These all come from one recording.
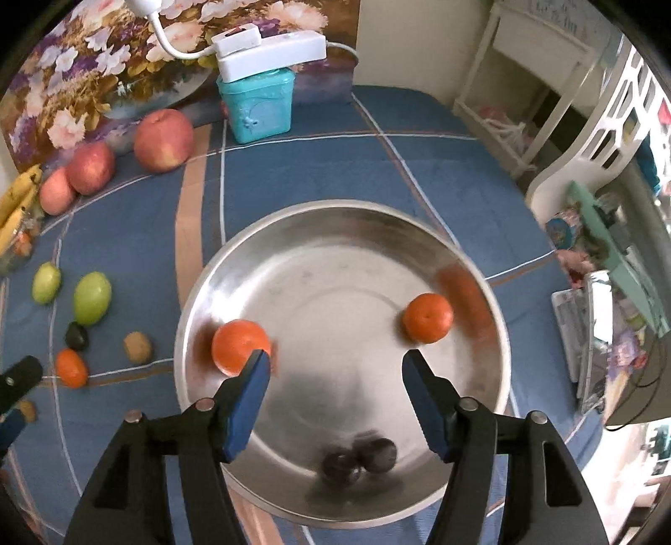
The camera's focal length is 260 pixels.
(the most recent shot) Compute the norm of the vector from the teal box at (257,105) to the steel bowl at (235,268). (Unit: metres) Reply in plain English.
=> Straight-line distance, the teal box at (257,105) to the steel bowl at (235,268): 0.190 m.
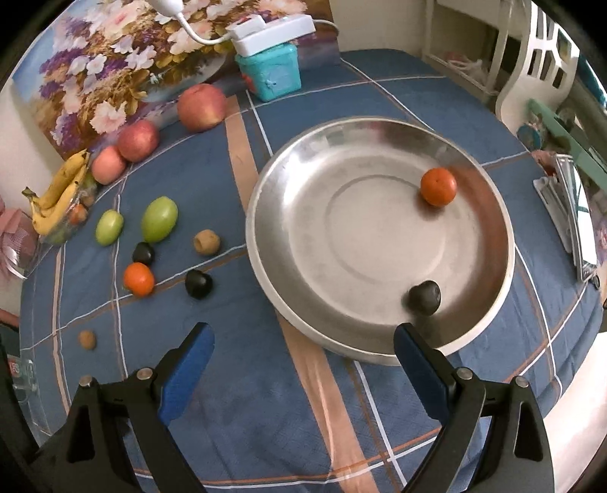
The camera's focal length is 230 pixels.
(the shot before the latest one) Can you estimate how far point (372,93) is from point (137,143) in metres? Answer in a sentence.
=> Taking depth into account, point (137,143) and point (372,93) are 0.369 m apart.
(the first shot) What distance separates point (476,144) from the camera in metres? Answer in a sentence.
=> From where the picture was taken, point (476,144) is about 0.323 m away.
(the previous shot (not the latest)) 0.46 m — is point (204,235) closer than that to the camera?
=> Yes
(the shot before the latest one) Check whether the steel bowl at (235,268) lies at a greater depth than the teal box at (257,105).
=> No
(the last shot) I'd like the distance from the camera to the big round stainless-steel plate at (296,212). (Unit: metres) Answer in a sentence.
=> The estimated depth of the big round stainless-steel plate at (296,212) from the camera is 0.213 m.
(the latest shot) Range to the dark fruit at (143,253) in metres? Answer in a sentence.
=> The estimated depth of the dark fruit at (143,253) from the camera is 0.211 m.
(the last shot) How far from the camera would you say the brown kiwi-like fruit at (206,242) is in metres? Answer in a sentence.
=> The depth of the brown kiwi-like fruit at (206,242) is 0.200 m.
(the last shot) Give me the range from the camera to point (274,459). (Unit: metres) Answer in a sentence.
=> Point (274,459) has a depth from the camera of 0.140 m.
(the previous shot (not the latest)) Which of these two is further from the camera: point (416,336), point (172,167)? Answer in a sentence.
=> As for point (416,336) and point (172,167), the farther away is point (172,167).
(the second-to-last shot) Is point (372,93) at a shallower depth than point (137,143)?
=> No
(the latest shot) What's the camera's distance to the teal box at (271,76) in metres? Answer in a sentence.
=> Along the camera's viewing axis, the teal box at (271,76) is 0.258 m out.
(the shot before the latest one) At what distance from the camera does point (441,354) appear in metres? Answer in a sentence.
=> Measured from the camera, point (441,354) is 0.189 m away.
